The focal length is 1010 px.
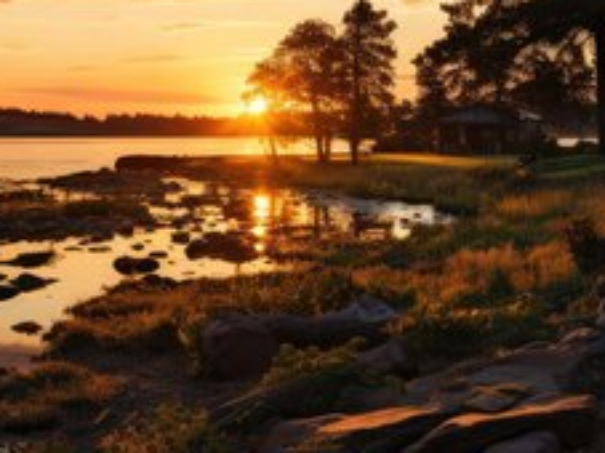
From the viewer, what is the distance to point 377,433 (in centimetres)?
520

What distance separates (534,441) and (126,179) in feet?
216

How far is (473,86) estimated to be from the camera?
45569 mm

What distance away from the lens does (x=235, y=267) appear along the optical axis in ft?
74.4

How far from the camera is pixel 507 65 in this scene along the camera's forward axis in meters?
37.8

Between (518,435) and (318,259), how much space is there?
16.9m

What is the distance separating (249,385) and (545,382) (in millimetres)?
5215

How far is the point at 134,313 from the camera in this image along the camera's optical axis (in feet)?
55.1

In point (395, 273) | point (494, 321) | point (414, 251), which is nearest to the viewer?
point (494, 321)

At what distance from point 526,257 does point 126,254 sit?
48.9 ft

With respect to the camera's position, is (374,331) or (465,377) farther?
(374,331)

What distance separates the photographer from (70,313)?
1825 centimetres

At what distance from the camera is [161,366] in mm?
12945

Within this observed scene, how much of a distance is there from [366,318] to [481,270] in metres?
3.72

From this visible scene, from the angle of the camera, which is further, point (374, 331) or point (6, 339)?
point (6, 339)

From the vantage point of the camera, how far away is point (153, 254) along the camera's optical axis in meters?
26.7

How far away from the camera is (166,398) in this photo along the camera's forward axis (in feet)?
35.4

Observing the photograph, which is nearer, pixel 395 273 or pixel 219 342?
pixel 219 342

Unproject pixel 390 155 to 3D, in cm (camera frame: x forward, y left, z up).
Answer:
(7579, -662, 528)

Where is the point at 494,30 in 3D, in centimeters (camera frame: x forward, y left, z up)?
(3604, -695, 712)

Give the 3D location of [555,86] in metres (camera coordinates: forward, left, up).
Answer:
(41.22, -10.56, 5.84)

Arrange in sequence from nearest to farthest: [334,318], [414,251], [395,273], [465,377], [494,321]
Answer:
1. [465,377]
2. [494,321]
3. [334,318]
4. [395,273]
5. [414,251]

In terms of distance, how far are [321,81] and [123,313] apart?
158ft
